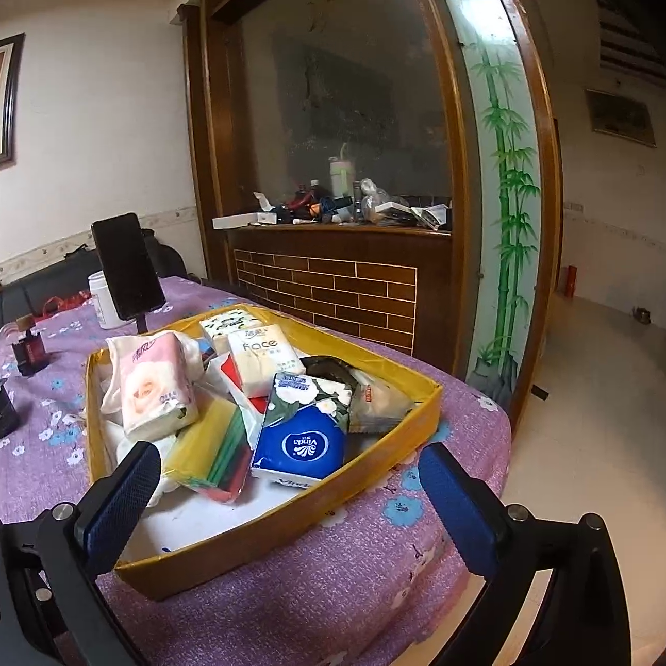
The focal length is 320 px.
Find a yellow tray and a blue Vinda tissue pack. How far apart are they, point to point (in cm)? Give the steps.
Yellow tray: at (160, 576), depth ≈ 11.3 cm
Blue Vinda tissue pack: at (300, 446), depth ≈ 17.9 cm
Offset across the image ≈ 8.5 cm
Depth offset = 17.9 - 11.3 = 6.6 cm
Total distance = √(offset across the image² + depth offset²) = √(8.5² + 6.6²) = 10.8 cm
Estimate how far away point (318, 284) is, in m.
1.116
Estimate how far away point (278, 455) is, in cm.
17.5
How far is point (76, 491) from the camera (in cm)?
19.7
